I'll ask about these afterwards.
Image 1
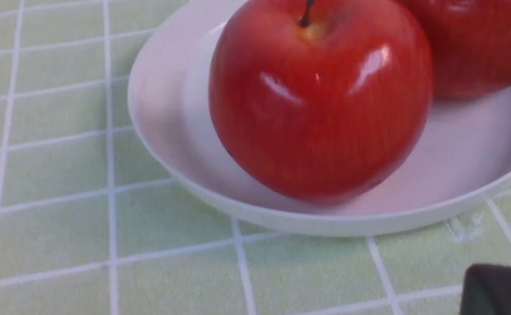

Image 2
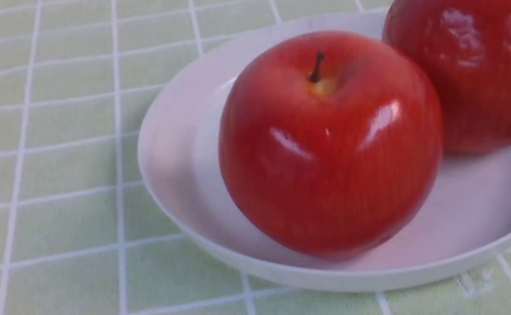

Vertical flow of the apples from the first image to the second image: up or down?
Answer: down
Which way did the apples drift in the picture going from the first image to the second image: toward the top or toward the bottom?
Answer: toward the bottom
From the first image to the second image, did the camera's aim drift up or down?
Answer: up
